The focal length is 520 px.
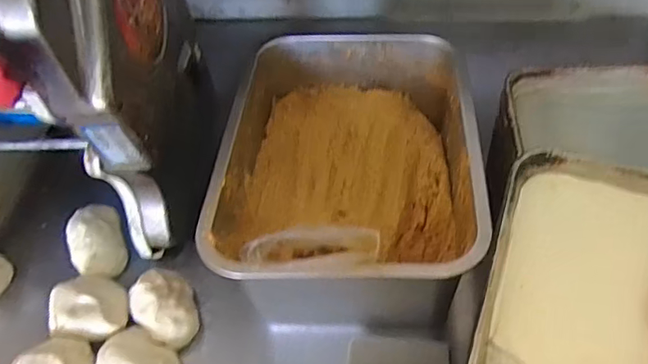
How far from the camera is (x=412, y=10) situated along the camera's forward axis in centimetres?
96.3

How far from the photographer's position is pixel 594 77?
569mm

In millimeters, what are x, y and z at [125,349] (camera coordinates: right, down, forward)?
(-200, 171, 555)

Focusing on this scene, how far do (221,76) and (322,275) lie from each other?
717 mm

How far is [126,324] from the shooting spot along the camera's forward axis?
23.01 inches

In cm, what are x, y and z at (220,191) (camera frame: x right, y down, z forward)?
(-9.8, 0.9, 51.4)

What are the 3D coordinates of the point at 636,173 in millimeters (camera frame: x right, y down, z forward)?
(273, -8, 433)

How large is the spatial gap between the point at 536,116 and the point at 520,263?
0.770ft

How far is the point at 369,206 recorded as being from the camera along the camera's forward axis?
24.03 inches

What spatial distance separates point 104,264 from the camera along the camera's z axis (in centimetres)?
63.8

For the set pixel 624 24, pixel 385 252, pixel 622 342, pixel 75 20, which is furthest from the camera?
pixel 624 24

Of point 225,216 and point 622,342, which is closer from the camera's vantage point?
point 622,342

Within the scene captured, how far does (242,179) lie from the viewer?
56.5 cm

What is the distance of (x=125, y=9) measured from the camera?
0.473 m

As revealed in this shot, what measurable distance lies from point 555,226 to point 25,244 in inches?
24.78

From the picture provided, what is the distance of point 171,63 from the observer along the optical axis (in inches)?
22.45

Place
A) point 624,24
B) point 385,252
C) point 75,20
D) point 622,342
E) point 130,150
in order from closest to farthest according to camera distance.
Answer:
1. point 622,342
2. point 75,20
3. point 130,150
4. point 385,252
5. point 624,24

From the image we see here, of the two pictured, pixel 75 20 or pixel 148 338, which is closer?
pixel 75 20

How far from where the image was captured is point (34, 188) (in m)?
0.734

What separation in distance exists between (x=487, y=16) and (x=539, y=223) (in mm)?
634

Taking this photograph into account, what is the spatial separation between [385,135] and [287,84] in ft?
0.492

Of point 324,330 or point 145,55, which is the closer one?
point 145,55

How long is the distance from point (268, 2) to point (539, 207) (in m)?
0.719
